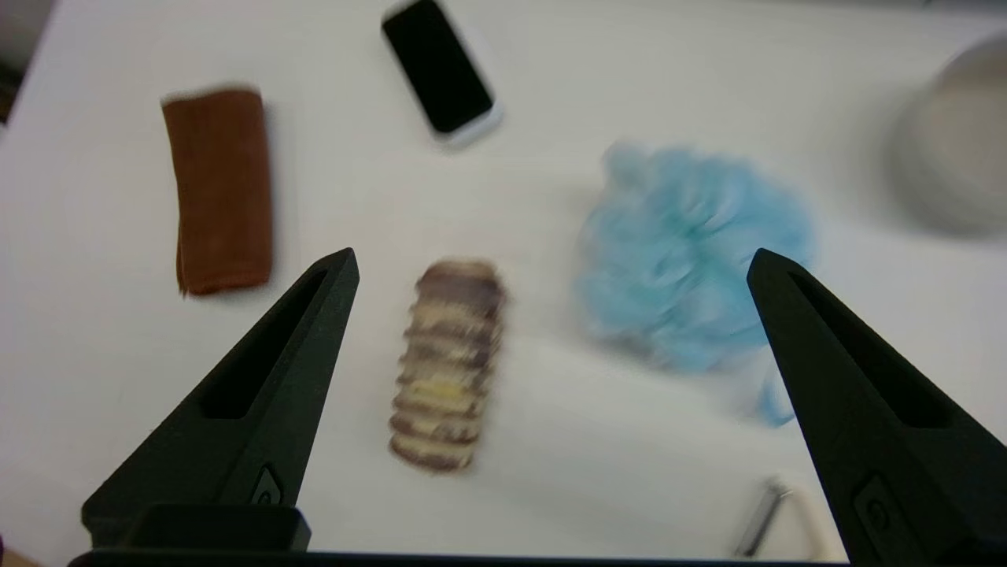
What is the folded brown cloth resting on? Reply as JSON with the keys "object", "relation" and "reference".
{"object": "folded brown cloth", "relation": "on", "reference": "white table"}
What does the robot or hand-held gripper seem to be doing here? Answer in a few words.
Hovering over objects on a table
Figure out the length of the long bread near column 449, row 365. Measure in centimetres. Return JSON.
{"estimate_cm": 15.3}
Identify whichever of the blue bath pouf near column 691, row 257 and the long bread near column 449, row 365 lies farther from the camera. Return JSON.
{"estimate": "long bread"}
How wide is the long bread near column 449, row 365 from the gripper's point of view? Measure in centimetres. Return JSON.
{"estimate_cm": 6.9}
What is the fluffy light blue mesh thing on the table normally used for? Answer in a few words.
Washing the body
